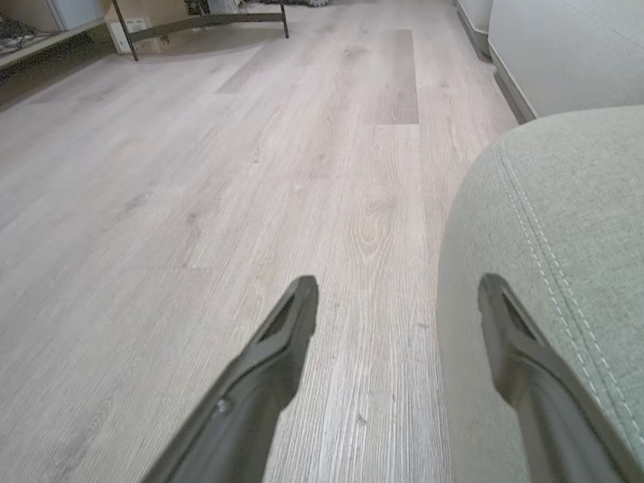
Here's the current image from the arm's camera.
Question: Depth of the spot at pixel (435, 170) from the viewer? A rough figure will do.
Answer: 95 centimeters.

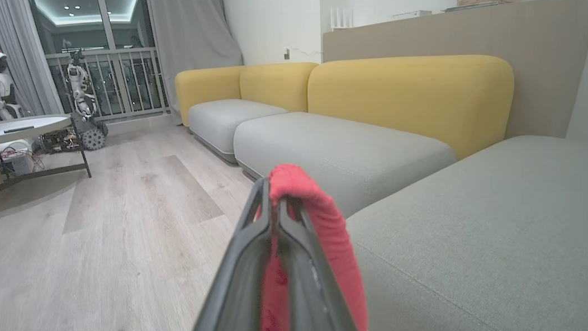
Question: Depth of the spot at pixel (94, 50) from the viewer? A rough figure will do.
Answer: 302 centimeters.

